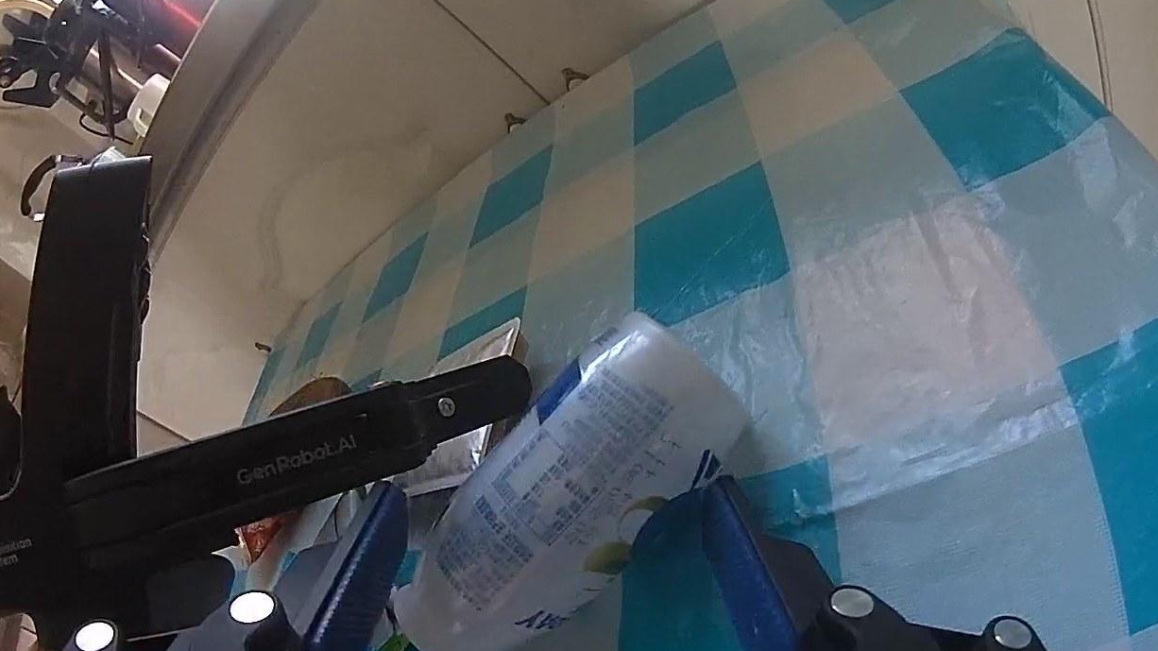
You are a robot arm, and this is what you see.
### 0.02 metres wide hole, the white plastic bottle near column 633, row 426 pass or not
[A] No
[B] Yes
A

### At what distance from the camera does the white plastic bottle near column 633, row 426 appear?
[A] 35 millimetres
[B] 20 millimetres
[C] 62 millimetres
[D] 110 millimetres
D

